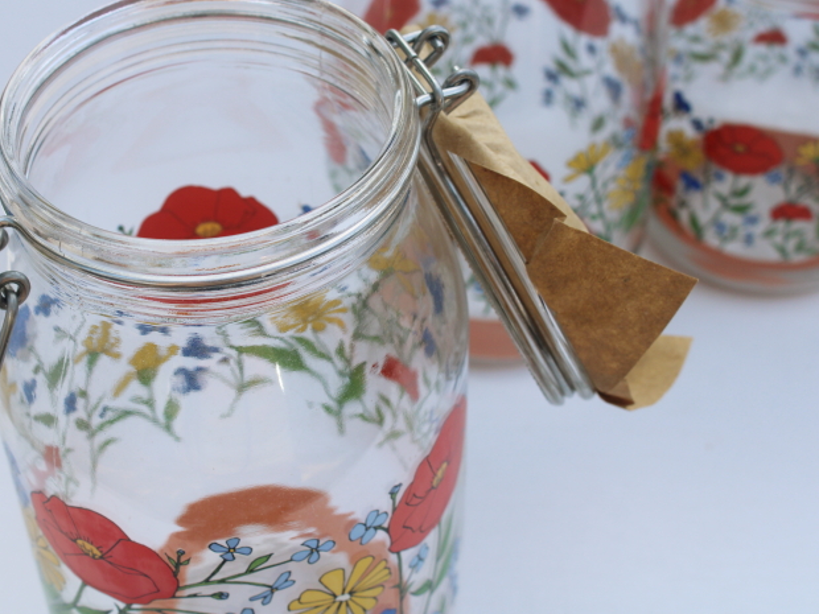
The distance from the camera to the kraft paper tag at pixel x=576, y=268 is four hundred one millimetres.
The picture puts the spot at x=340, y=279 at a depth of three hundred ninety millimetres.
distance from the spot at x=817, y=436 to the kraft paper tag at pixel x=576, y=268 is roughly two hundred nine millimetres
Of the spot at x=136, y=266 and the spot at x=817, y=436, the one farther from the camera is the spot at x=817, y=436.
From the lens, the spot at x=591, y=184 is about five hundred sixty-eight millimetres away.
